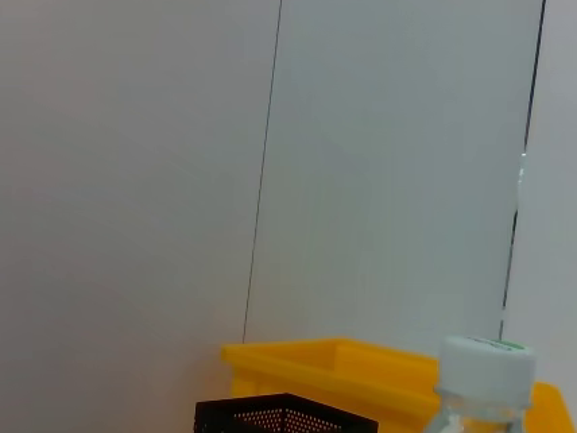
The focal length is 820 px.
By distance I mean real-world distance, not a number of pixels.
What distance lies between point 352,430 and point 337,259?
283 millimetres

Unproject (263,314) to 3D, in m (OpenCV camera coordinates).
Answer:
(-0.019, 0.076, 0.631)

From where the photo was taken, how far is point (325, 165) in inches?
26.45

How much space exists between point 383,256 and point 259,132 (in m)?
0.200

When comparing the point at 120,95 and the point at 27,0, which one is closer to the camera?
the point at 27,0

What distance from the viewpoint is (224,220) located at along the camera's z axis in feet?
1.931

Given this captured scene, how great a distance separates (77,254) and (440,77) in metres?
0.428

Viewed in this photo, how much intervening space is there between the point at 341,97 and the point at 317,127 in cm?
3.9

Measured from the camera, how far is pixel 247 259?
61.1cm

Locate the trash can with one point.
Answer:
(372, 381)

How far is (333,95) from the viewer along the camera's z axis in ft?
2.204

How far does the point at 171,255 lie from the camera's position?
55.4 cm

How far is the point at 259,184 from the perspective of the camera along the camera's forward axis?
24.19 inches

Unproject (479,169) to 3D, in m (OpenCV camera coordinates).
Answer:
(0.199, -0.049, 0.862)

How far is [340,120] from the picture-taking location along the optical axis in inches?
26.80

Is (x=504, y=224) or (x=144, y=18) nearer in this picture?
(x=144, y=18)

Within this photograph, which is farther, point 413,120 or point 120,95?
point 413,120

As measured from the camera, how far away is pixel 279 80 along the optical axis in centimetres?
62.1
